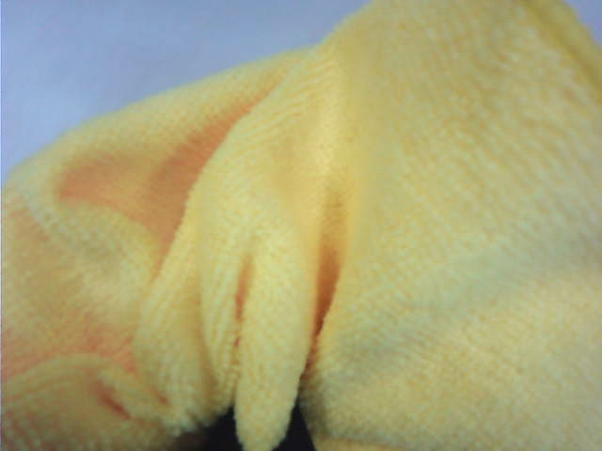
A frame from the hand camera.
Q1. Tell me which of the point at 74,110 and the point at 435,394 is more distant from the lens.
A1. The point at 74,110 is further away.

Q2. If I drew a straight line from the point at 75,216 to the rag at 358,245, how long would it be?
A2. The distance is about 2.8 inches.

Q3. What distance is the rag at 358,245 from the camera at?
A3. It's roughly 3.8 inches from the lens.

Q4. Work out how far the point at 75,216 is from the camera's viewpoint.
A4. 4.3 inches.

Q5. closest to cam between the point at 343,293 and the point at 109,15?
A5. The point at 343,293, it seems.

